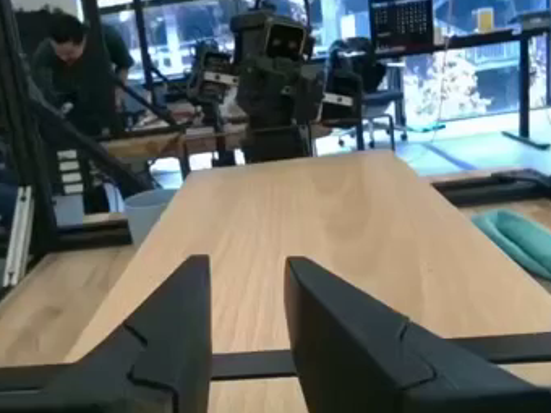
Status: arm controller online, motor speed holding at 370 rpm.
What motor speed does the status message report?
370 rpm
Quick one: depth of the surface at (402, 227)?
31.4 cm.
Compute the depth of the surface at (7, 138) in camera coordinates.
72.8 cm.
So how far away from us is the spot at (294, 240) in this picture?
31.6 cm.
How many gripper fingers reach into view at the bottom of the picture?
Two fingers
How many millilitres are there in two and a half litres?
There are 2,500 millilitres in two and a half litres.
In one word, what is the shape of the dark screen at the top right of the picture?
Rectangular
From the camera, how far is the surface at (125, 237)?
78.2 cm.
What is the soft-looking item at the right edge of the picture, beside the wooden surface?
It looks like a folded teal cloth.
